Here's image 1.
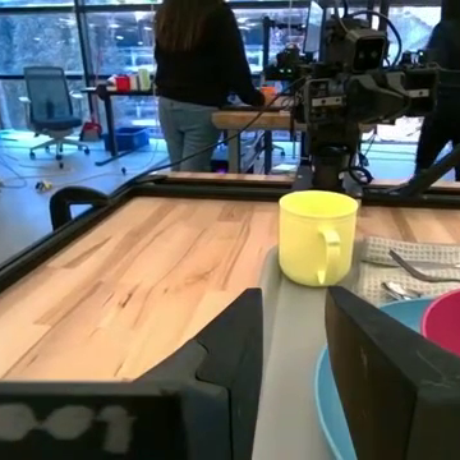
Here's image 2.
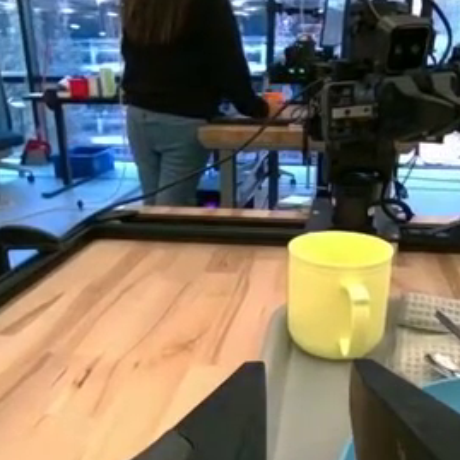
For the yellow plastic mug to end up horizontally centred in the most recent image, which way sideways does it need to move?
Left
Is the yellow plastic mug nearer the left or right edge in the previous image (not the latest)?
Right
